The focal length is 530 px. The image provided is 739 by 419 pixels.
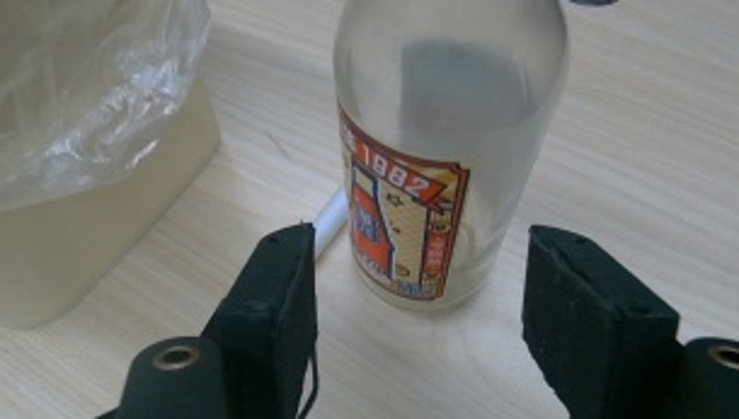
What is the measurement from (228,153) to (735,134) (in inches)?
10.56

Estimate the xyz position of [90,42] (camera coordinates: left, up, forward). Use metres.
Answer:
(0.091, 0.055, 0.175)

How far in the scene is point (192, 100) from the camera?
240 millimetres

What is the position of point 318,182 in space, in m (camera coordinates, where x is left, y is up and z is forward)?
(0.025, 0.013, 0.265)

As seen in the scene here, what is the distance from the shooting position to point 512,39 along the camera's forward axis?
120mm

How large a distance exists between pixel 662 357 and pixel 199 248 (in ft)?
0.697

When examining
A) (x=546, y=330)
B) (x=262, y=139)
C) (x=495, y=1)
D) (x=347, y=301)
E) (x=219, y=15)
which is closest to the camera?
(x=546, y=330)

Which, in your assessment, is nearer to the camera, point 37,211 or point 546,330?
point 546,330

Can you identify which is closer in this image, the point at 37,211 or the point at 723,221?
the point at 37,211

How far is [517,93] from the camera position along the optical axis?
0.414 ft

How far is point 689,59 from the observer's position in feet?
1.019

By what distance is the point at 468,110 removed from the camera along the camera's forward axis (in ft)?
0.417

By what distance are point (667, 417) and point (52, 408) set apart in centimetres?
22.2

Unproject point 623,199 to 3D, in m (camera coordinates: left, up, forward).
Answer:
(-0.125, 0.005, 0.256)

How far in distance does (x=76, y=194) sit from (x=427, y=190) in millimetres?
139

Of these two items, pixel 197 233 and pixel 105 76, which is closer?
pixel 105 76

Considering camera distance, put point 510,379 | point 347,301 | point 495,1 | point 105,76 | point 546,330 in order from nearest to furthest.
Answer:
point 546,330 → point 495,1 → point 105,76 → point 510,379 → point 347,301

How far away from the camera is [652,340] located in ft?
0.226

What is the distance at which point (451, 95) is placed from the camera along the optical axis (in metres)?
0.125

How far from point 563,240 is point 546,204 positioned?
6.75 inches

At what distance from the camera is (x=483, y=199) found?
0.154 meters

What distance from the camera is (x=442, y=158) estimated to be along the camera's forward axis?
0.137 meters

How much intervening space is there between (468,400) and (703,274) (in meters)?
0.124
